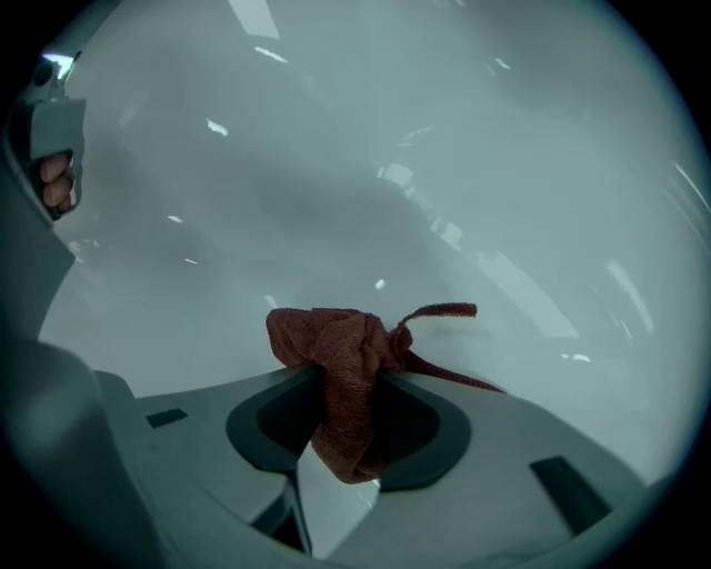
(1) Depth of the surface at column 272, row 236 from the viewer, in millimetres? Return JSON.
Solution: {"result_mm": 133}
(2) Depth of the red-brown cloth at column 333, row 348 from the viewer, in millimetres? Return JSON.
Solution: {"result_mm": 88}
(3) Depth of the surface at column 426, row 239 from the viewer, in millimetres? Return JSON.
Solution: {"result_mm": 126}
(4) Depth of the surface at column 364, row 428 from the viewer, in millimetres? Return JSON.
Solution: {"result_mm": 80}
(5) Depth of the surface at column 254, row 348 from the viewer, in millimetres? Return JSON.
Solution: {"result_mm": 137}
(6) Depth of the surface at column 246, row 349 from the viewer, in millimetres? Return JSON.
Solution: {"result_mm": 137}
